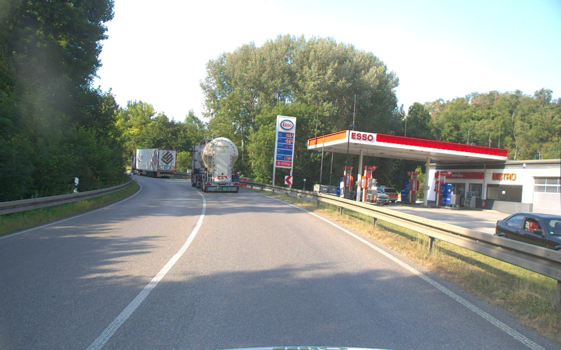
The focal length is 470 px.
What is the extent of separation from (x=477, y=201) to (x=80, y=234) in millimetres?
40945

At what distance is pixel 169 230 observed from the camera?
1225 cm

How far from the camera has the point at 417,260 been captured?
335 inches

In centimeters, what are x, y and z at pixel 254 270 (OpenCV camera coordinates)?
(-48, 149, 746)

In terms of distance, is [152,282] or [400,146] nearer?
[152,282]

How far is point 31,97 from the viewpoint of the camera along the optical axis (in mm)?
25178

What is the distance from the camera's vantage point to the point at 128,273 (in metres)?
7.14

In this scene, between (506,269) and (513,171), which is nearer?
(506,269)

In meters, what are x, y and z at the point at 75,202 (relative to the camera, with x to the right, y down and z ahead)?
(-7.97, 1.09, 17.94)

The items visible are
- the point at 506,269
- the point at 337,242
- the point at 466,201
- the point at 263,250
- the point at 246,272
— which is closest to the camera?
the point at 246,272

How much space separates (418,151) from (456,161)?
7955mm

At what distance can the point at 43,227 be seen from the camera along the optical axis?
12.8m

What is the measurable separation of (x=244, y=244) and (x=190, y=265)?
2396 millimetres

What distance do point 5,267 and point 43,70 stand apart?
2788cm

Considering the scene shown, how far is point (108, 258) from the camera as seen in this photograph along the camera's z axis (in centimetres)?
830

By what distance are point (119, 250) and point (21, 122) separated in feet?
34.3

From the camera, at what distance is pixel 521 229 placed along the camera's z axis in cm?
1373

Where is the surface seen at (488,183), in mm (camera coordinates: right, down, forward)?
(18823, 968, 43754)

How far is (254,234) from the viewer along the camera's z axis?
1186cm

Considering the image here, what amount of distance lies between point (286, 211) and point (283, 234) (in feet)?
23.4

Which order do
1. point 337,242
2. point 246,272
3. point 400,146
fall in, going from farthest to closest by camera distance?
1. point 400,146
2. point 337,242
3. point 246,272

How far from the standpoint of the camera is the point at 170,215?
54.0 feet

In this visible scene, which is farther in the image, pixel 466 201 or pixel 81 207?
pixel 466 201
